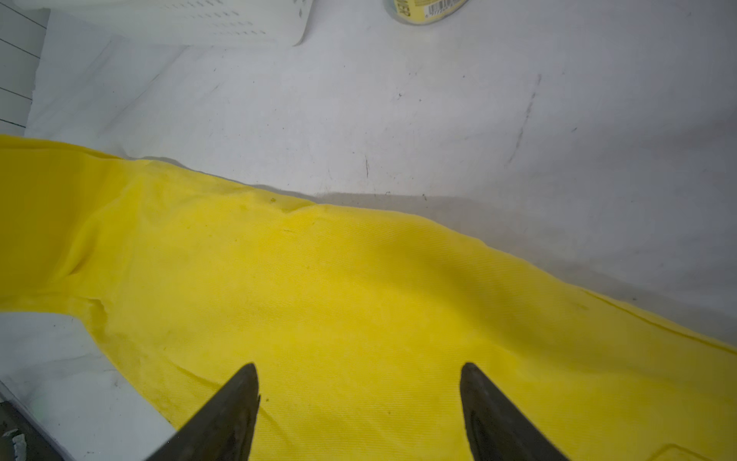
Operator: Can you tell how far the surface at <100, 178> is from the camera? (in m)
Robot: Its depth is about 0.318 m.
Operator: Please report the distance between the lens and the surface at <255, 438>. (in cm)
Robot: It's roughly 20.9 cm from the lens.
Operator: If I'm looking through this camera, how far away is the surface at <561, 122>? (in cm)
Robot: The camera is 16.0 cm from the surface at <561, 122>.
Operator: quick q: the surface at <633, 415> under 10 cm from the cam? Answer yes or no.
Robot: no
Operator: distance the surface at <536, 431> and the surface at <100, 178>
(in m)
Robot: Just about 0.457 m.
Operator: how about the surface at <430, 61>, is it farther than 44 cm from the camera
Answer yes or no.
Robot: no
